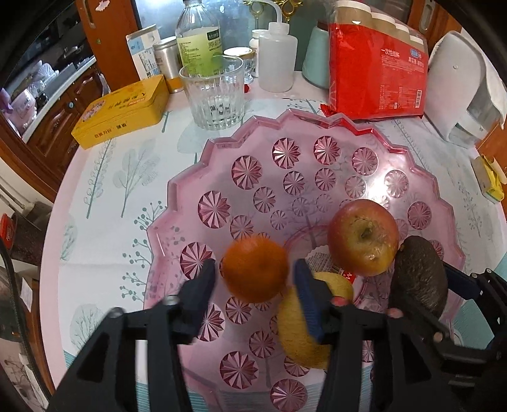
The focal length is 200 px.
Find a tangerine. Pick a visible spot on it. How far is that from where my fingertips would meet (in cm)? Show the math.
Where the fingertips would meet: at (251, 265), depth ~ 13.1 cm
Tangerine: at (254, 263), depth ~ 9.7 cm
Forward = object depth - fingertip depth = 9.7 - 13.1 = -3.4 cm
Right of the fingertips ~ 0.1 cm
Down from the fingertips ~ -1.0 cm
Total distance = sqrt(forward**2 + right**2 + down**2) = sqrt((-3.4)**2 + 0.1**2 + (-1.0)**2) = 3.5 cm
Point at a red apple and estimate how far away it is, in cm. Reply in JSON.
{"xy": [363, 235], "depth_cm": 12.8}
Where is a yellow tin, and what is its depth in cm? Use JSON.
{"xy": [136, 106], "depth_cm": 22.1}
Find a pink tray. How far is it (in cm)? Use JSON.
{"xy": [279, 179], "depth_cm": 17.9}
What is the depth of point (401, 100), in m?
0.219
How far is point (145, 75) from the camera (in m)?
0.272
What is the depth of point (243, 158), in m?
0.161
